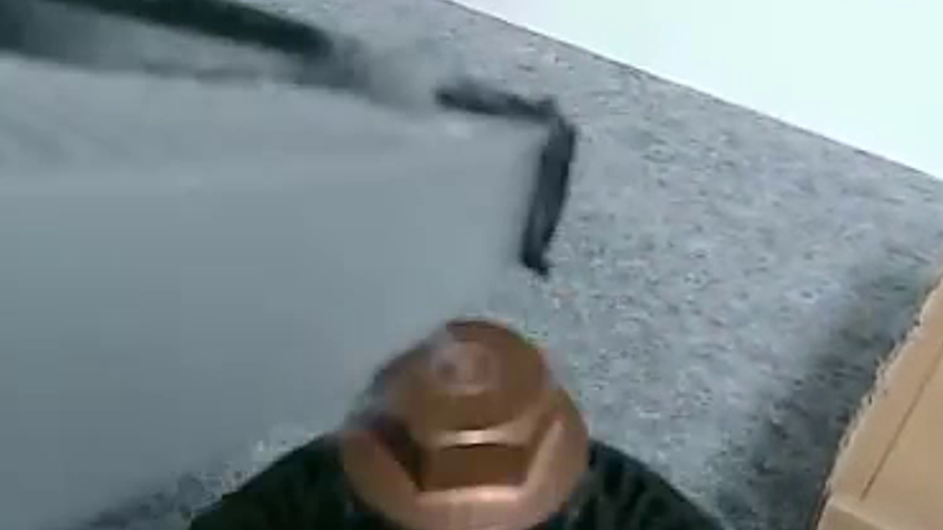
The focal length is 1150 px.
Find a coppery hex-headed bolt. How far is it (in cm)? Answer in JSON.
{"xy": [465, 449], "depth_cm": 10.0}
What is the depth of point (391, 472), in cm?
10.3
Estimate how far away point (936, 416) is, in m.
0.331
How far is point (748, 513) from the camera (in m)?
0.290
